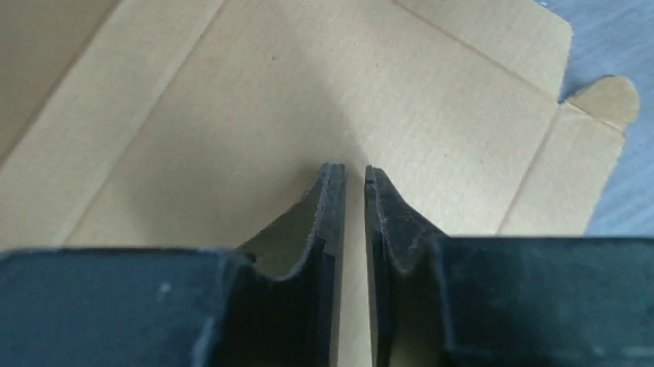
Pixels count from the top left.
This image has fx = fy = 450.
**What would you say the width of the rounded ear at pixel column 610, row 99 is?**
2.4 cm

